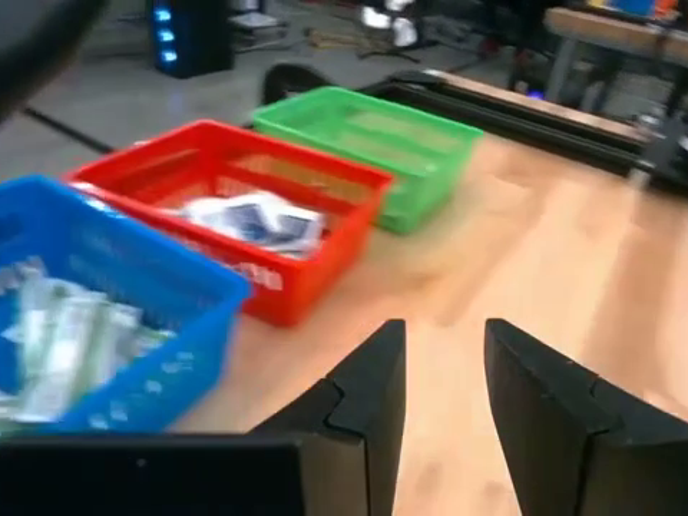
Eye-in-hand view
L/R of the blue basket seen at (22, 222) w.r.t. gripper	left
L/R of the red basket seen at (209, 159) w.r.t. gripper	left
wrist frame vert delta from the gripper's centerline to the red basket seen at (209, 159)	up 1.1 cm
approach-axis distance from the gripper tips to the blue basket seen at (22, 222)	13.5 cm
